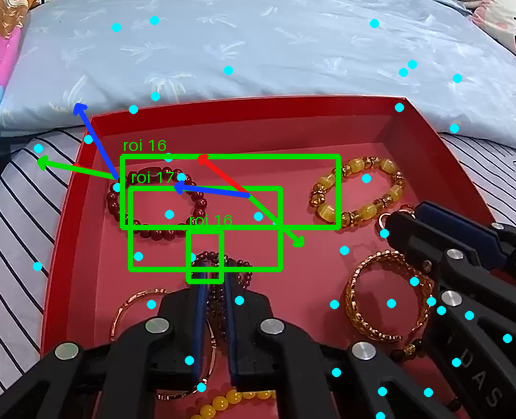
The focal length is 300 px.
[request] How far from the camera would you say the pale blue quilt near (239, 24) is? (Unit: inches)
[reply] ~11.5 inches
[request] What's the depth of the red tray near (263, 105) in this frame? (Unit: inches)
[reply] ~7.5 inches
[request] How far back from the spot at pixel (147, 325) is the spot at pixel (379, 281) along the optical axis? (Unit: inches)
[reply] ~3.5 inches
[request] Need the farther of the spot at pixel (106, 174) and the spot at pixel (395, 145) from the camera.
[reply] The spot at pixel (395, 145)
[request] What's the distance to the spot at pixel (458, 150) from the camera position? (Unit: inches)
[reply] ~9.8 inches
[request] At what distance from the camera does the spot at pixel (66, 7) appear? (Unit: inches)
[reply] ~14.0 inches
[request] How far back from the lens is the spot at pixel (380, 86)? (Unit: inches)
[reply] ~9.5 inches
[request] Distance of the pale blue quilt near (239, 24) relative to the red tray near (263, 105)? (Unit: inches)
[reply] ~7.0 inches
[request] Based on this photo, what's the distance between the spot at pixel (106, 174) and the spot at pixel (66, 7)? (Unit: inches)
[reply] ~17.6 inches
